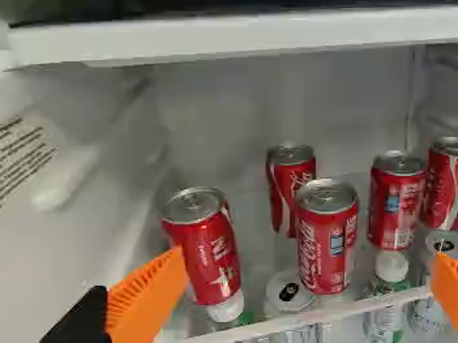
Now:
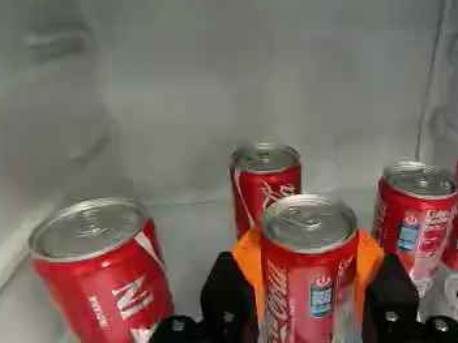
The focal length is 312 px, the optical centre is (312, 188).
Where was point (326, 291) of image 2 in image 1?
[340, 238]
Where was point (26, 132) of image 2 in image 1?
[133, 147]
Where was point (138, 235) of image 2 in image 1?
[222, 209]
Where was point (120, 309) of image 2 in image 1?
[213, 254]
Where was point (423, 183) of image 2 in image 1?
[401, 165]
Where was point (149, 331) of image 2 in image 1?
[228, 269]
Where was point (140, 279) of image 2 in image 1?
[223, 236]
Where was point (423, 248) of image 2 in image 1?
[403, 209]
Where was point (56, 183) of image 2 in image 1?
[148, 180]
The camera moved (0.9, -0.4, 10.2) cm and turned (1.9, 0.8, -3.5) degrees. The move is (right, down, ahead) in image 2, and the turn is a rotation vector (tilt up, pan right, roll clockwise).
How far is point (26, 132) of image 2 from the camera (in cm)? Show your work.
Same point in image 1: (133, 147)
Lens distortion: small
With the camera's turn undone = (133, 147) rotated by (-1.9, -0.8, 3.5) degrees = (131, 146)
Shift in x = 131 − 26 = 105 px
Pixels from centre = 131 − 312 = -181 px
Depth = (focal length × move right − pixels from centre × move ahead) ÷ shift = (312 × 0.9 − (-181) × 10.2) ÷ 105 = (280.8 − (-1846.2)) ÷ 105 = 2127 ÷ 105 = 20.3 cm
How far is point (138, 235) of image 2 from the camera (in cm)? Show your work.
Same point in image 1: (222, 209)
Lens distortion: small
With the camera's turn undone = (222, 209) rotated by (-1.9, -0.8, 3.5) degrees = (216, 214)
Shift in x = 216 − 138 = 78 px
Pixels from centre = 216 − 312 = -96 px
Depth = (focal length × move right − pixels from centre × move ahead) ÷ shift = (312 × 0.9 − (-96) × 10.2) ÷ 78 = (280.8 − (-979.2)) ÷ 78 = 1260 ÷ 78 = 16.2 cm
